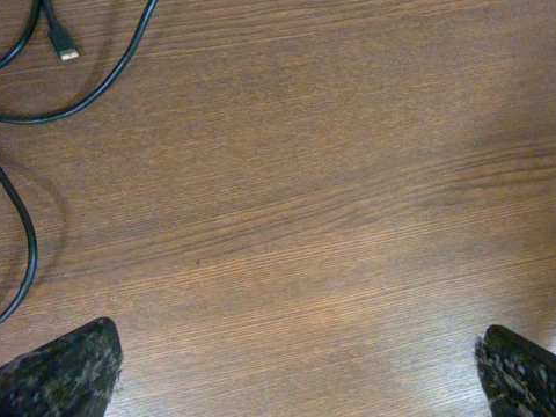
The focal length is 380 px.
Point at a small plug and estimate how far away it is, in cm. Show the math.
Position in the image: (60, 38)
Edge pixels: (54, 25), (71, 59)
Apparent size = √((71 - 54)² + (59 - 25)²) = 38 px
Real size ≈ 3.1 cm
Distance from the camera = focal length · real size / apparent size = 380 · 3.1 / 38 = 31.0 cm
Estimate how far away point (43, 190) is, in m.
0.304
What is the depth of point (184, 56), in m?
0.315
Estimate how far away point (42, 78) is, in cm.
30.6
